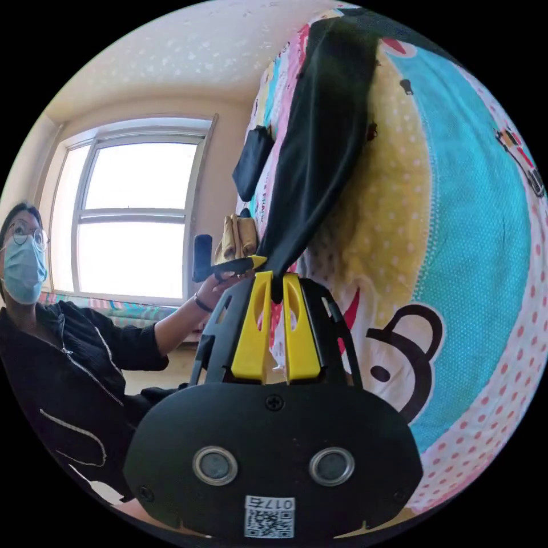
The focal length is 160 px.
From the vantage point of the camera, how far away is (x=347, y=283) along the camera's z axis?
0.152 meters

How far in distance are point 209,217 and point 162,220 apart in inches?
17.51

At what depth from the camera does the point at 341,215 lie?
0.155 meters

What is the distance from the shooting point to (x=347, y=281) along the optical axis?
0.501 ft

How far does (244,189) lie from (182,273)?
0.941 meters

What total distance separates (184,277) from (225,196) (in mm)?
712

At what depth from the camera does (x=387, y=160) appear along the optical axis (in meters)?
0.100

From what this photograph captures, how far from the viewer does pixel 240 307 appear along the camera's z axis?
87 millimetres

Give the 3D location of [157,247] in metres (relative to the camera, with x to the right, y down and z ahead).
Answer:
(-0.967, -0.258, 1.095)

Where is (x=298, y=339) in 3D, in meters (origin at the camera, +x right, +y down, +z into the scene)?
(0.012, 0.029, 0.072)

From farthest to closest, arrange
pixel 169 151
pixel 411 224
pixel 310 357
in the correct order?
pixel 169 151 > pixel 411 224 > pixel 310 357

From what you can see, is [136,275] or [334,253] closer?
[334,253]

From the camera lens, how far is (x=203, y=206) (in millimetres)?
1015

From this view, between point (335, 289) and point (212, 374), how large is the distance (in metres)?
0.147

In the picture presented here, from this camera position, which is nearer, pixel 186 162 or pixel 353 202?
pixel 353 202

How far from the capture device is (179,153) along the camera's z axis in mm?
971

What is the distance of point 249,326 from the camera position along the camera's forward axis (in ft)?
0.255

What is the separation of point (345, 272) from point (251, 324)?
4.65 inches

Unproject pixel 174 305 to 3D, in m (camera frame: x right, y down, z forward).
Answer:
(-0.829, 0.220, 1.162)

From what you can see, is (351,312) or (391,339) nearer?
(391,339)

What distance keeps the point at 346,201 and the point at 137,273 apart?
5.023 feet

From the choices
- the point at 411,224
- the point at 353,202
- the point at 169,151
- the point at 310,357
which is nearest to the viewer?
the point at 310,357

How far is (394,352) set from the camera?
0.101 metres
